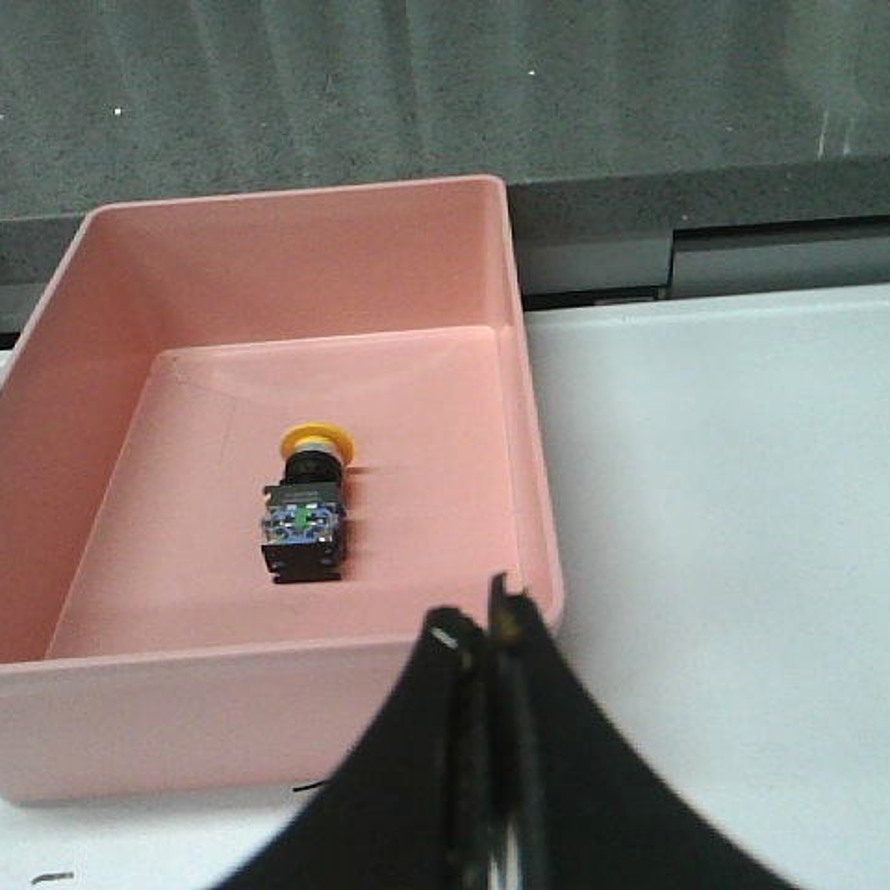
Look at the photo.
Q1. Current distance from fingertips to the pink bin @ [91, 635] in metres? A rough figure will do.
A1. 0.36

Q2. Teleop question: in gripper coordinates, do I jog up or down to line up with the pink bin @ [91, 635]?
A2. down

